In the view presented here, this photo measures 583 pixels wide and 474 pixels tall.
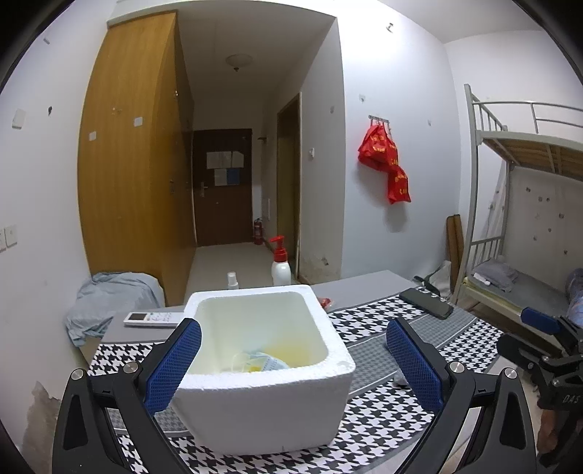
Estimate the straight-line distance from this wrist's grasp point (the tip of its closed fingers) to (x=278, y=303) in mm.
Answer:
186

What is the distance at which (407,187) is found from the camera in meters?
1.527

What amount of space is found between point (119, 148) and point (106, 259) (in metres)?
0.741

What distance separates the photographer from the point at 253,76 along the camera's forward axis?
2.263 metres

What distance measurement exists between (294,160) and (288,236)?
1.006 metres

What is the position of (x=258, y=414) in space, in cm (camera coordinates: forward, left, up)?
(16.4, 3.2, -14.5)

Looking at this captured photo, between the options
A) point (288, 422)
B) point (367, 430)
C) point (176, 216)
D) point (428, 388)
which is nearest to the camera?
point (428, 388)

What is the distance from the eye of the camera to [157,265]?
128.5 centimetres

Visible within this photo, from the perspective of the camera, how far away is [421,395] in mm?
65

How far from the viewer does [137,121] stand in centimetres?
96.2

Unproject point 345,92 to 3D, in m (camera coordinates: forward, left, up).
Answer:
(1.247, -0.371, 1.133)

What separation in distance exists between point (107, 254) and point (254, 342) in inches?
56.71

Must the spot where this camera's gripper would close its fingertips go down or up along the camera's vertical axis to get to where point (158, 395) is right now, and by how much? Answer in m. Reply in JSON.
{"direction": "down", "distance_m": 0.018}

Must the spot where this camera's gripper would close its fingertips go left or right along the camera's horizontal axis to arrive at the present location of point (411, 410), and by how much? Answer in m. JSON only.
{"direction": "right", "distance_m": 0.184}

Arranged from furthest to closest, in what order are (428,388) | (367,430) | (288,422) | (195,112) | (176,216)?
1. (195,112)
2. (176,216)
3. (367,430)
4. (288,422)
5. (428,388)

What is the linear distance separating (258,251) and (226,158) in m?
1.714

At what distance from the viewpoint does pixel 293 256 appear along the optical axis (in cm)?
288.7

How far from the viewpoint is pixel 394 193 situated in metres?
1.517

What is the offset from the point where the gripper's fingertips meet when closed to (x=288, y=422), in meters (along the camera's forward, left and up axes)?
(0.046, 0.004, -0.132)

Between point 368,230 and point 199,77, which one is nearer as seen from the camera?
point 368,230

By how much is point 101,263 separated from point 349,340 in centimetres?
159.3

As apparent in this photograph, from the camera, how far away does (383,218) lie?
1637 millimetres

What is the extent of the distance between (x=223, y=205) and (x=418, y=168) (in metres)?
3.110

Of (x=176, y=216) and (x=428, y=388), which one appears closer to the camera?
(x=428, y=388)

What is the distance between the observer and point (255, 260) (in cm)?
313.1

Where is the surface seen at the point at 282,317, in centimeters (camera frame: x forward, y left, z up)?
(31.8, 1.6, -9.2)

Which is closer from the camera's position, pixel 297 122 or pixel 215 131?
pixel 297 122
